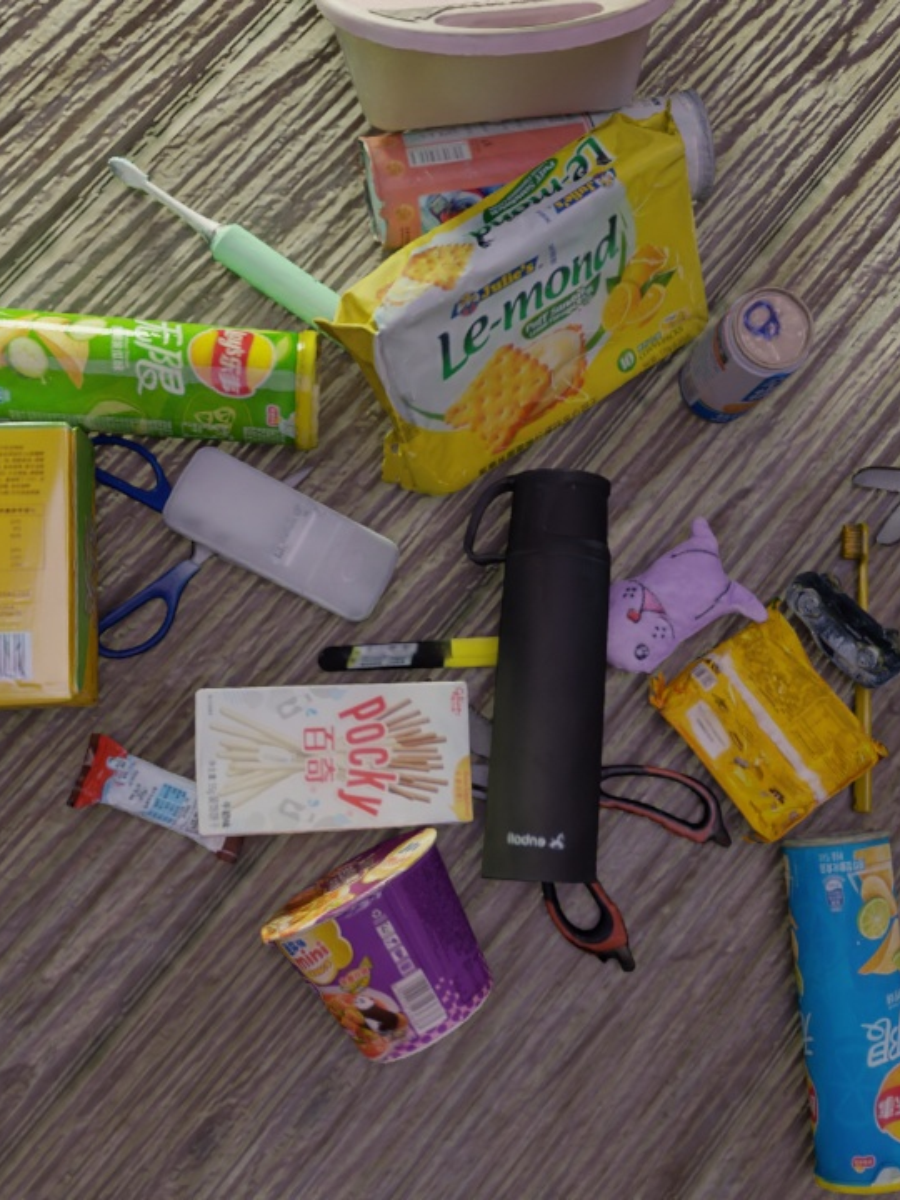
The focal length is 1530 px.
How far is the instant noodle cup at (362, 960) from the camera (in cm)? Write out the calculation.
Opposite edges: (267, 944), (436, 831)
True size across the line of sight ≈ 11.7 cm
Apparent size = √((436 − 267)² + (944 − 831)²) = 203 px
Depth = focal length × true size / apparent size = 1530 × 11.7 / 203 = 88.2 cm
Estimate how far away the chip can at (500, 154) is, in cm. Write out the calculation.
Opposite edges: (367, 194), (714, 144)
True size across the line of sight ≈ 22.0 cm
Apparent size = √((714 − 367)² + (194 − 144)²) = 351 px
Depth = focal length × true size / apparent size = 1530 × 22.0 / 351 = 95.9 cm
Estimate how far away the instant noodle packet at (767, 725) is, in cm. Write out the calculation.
Opposite edges: (711, 650), (824, 802)
True size across the line of sight ≈ 12.0 cm
Apparent size = √((824 − 711)² + (802 − 650)²) = 189 px
Depth = focal length × true size / apparent size = 1530 × 12.0 / 189 = 97.1 cm
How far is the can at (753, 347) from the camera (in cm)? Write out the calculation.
Opposite edges: (800, 301), (690, 411)
True size across the line of sight ≈ 9.6 cm
Apparent size = √((800 − 690)² + (411 − 301)²) = 156 px
Depth = focal length × true size / apparent size = 1530 × 9.6 / 156 = 94.2 cm
